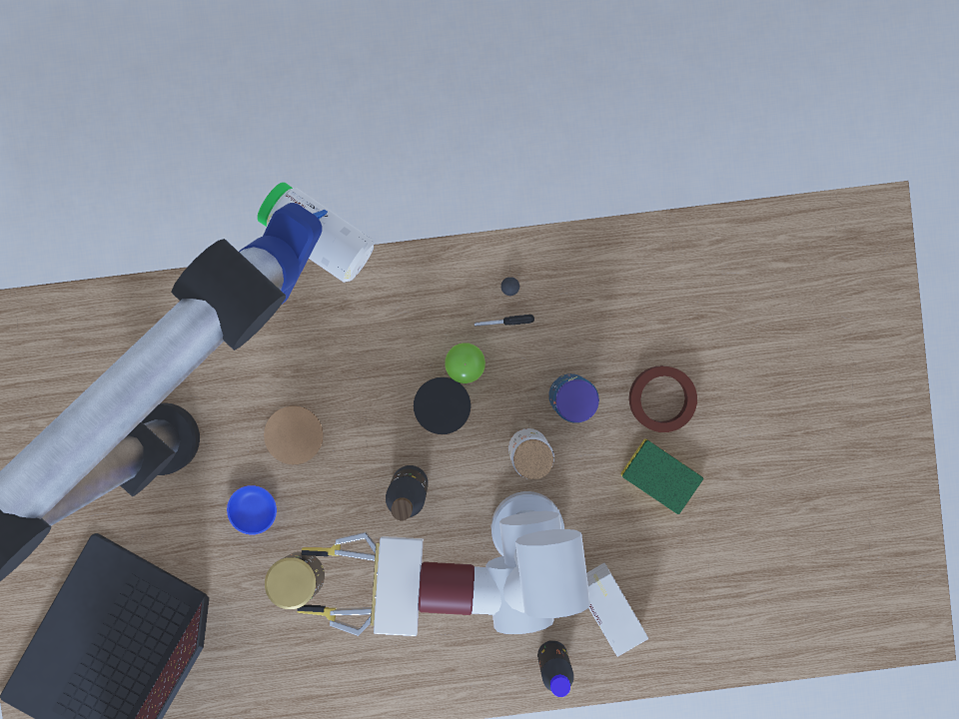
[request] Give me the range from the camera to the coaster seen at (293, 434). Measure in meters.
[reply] 1.73 m
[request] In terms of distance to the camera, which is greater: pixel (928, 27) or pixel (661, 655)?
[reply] pixel (928, 27)
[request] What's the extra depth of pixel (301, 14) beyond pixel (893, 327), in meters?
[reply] 0.88 m
